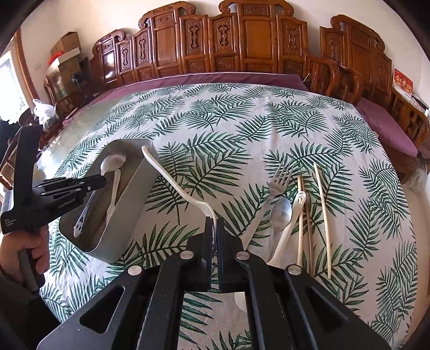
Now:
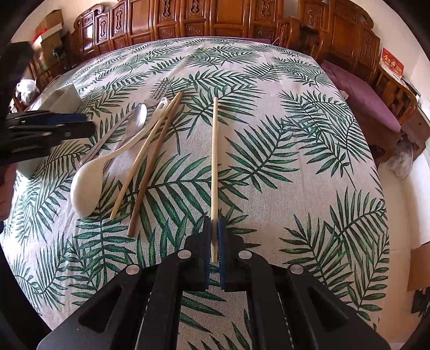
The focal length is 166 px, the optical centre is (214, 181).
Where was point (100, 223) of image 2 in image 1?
hidden
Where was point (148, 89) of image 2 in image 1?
[260, 165]
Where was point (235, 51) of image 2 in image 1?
[304, 110]
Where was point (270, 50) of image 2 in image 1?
[326, 104]
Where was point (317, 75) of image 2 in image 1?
[367, 134]
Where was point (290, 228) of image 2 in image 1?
[379, 276]
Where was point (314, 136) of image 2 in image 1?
[383, 210]
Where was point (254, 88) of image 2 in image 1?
[344, 168]
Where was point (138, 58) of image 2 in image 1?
[205, 107]
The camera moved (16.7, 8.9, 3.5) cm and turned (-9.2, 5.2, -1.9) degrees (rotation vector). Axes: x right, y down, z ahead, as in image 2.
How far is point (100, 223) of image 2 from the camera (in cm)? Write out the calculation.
In image 1: hidden, so can't triangulate
Depth by eye ≈ 12.9 cm
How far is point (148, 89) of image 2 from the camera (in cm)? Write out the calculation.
In image 1: (260, 165)
Lens distortion: too large to triangulate
Depth by eye ≈ 23.5 cm
